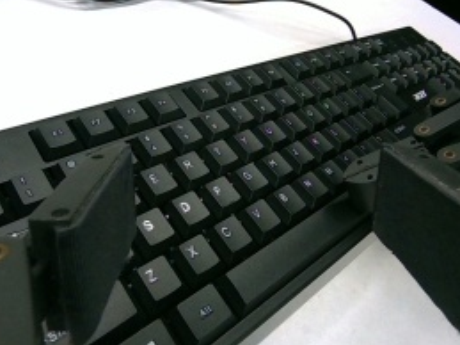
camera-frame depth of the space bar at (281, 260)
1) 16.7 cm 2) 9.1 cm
1)
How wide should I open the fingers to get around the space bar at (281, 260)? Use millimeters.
17 mm
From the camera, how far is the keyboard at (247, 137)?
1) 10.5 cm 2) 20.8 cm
2)
